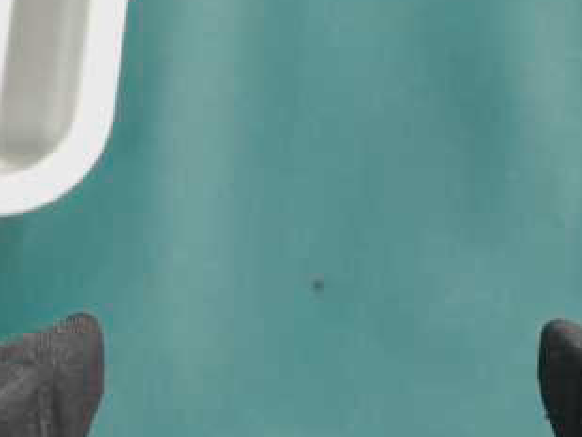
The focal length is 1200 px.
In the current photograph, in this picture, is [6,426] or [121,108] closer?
[6,426]

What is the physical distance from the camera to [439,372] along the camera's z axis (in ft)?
1.203

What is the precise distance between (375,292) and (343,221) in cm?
2.5

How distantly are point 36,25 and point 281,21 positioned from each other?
3.04 inches

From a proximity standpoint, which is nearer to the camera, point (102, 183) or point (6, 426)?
point (6, 426)

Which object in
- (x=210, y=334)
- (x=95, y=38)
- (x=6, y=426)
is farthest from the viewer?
(x=210, y=334)

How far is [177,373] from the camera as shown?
0.364m

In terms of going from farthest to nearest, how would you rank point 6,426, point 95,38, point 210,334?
point 210,334, point 95,38, point 6,426

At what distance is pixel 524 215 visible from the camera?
37.7 cm

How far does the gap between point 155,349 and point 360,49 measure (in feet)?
0.377

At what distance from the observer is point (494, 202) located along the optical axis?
14.85 inches

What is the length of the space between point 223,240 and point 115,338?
0.147 feet

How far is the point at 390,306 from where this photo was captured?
1.215 feet

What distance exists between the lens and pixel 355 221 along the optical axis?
37.5 centimetres

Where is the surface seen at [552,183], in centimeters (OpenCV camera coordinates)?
(8.3, -1.1, 37.9)

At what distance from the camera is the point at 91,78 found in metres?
0.338

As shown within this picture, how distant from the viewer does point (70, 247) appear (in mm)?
371

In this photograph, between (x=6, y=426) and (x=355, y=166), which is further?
(x=355, y=166)

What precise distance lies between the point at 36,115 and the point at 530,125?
15.5 centimetres

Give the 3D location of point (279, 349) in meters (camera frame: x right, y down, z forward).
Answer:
(-0.003, 0.040, 0.367)

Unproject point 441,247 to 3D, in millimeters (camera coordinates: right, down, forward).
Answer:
(47, 9, 374)

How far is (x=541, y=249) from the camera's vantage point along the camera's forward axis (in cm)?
37.5

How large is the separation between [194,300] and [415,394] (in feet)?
0.242
